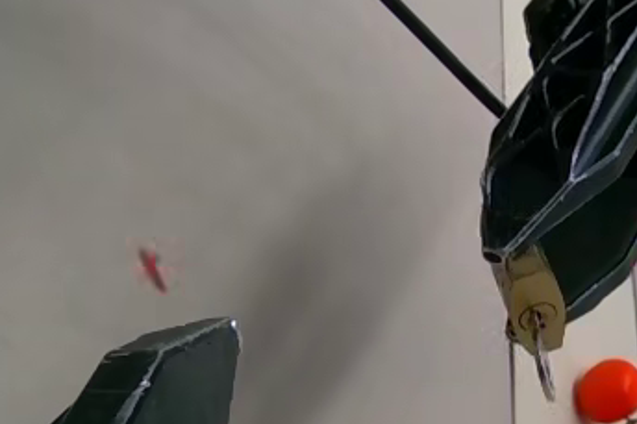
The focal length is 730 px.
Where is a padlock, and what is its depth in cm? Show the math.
Location: (532, 299)
Opposite edges: (506, 307), (562, 294)
Apparent size = √((562 − 506)² + (307 − 294)²) = 57 px
True size ≈ 1.0 cm
Depth = focal length × true size ÷ apparent size = 730 × 1.0 ÷ 57 = 12.8 cm
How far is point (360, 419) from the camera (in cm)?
28.4
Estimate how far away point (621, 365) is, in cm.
42.0
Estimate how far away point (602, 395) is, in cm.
41.3
